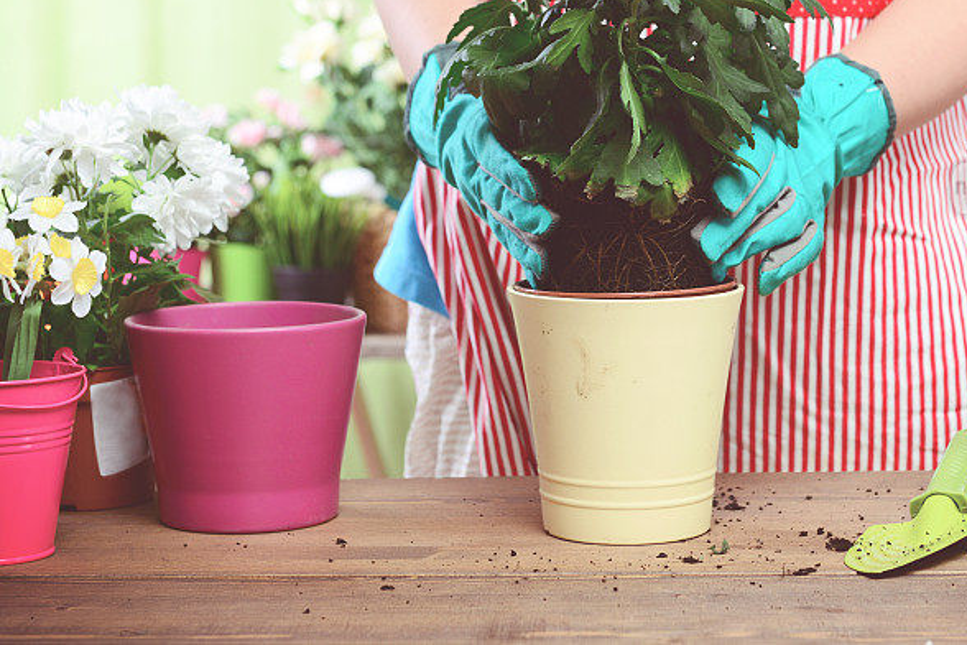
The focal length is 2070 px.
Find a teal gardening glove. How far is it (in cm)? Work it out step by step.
Pixel: (477, 163)
Edge pixels: (416, 74), (543, 270)
Apparent size = √((543 − 416)² + (270 − 74)²) = 234 px
True size ≈ 15.8 cm
Distance = focal length × true size / apparent size = 2070 × 15.8 / 234 = 139.8 cm
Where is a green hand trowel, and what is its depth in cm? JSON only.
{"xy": [929, 512], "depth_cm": 127.1}
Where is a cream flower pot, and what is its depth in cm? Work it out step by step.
Pixel: (627, 407)
Edge pixels: (624, 542), (627, 295)
Apparent size = √((627 − 624)² + (542 − 295)²) = 247 px
True size ≈ 15.3 cm
Distance = focal length × true size / apparent size = 2070 × 15.3 / 247 = 128.2 cm
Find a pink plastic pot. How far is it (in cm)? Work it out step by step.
Pixel: (247, 410)
Edge pixels: (237, 532), (255, 301)
Apparent size = √((255 − 237)² + (532 − 301)²) = 232 px
True size ≈ 14.7 cm
Distance = focal length × true size / apparent size = 2070 × 14.7 / 232 = 131.2 cm
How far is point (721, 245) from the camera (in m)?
1.310
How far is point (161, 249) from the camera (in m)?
1.421
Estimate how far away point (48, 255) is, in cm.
132.9
